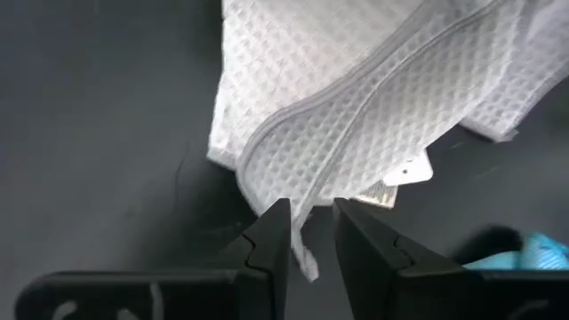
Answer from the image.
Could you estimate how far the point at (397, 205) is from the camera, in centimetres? 18.7
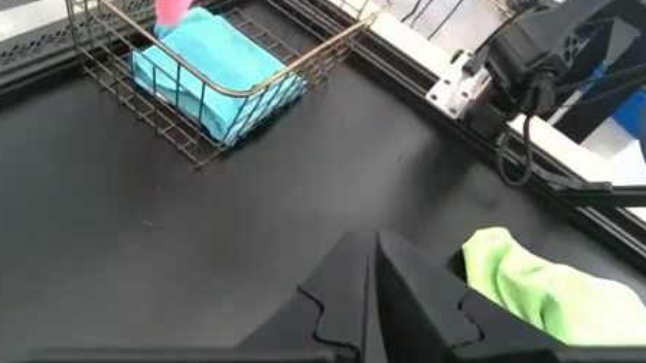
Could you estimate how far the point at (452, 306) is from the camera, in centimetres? 6.9
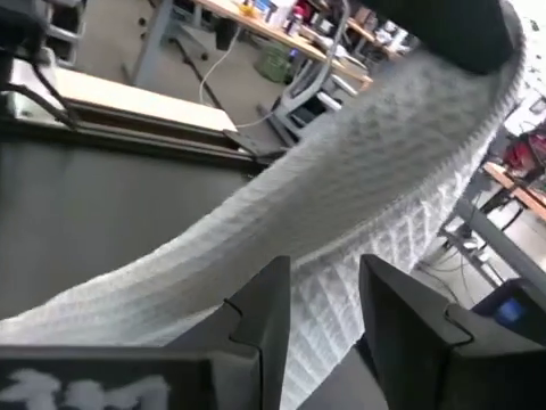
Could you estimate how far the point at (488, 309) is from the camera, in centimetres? 208.9
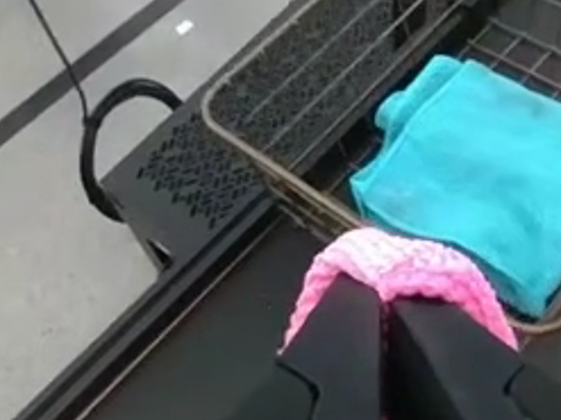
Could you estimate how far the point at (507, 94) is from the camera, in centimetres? 47.8
